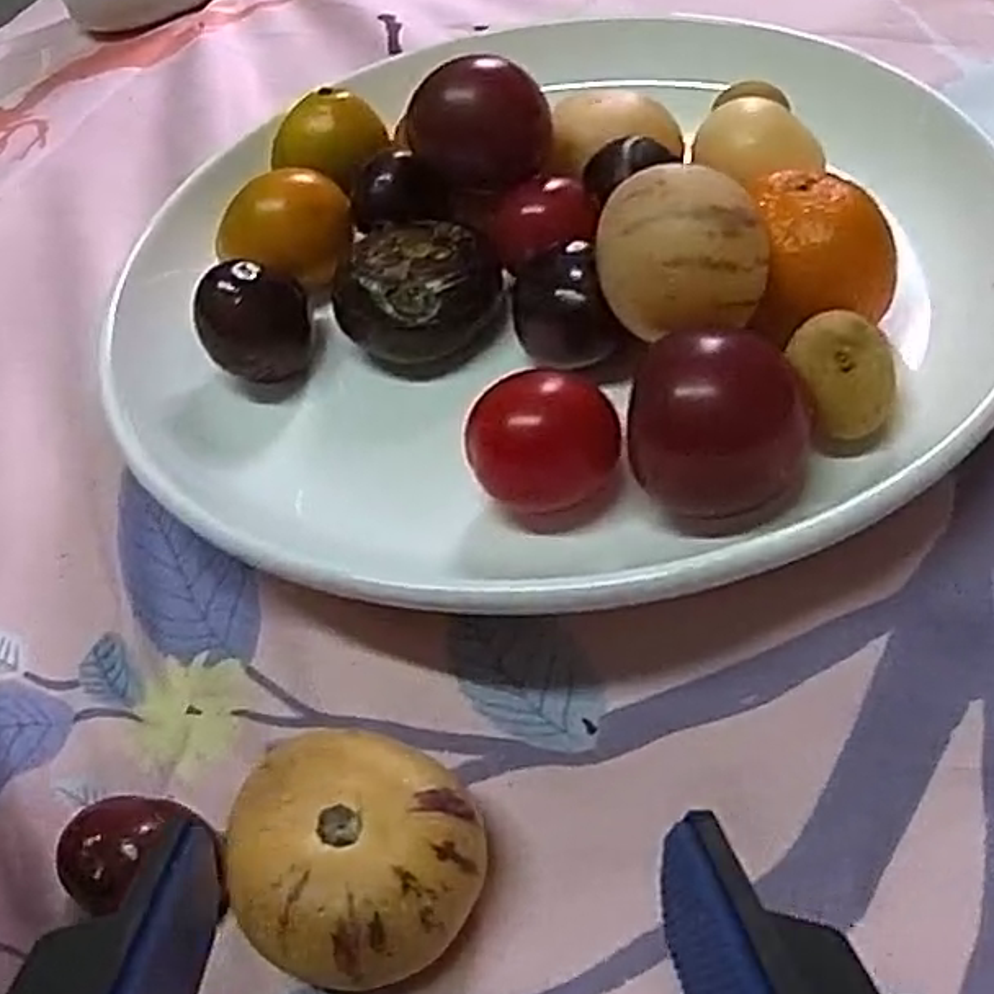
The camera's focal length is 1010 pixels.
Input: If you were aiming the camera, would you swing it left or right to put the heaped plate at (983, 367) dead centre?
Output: right
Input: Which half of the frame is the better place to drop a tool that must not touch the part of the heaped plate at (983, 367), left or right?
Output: left
